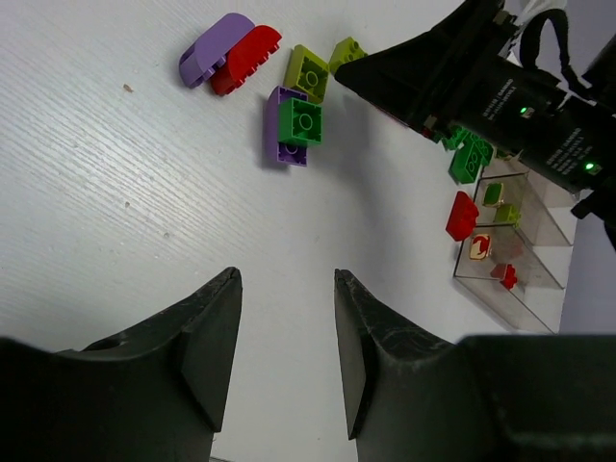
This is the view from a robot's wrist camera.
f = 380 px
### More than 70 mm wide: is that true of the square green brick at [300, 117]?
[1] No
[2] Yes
[1] No

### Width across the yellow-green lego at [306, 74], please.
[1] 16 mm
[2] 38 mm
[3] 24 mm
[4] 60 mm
[2] 38 mm

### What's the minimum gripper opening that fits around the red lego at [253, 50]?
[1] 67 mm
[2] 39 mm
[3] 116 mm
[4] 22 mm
[4] 22 mm

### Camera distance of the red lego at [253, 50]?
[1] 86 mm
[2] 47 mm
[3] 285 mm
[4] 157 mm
[3] 285 mm

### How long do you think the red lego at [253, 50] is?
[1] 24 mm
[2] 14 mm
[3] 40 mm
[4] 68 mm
[4] 68 mm

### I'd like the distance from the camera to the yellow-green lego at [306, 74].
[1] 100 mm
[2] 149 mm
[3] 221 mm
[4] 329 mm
[4] 329 mm

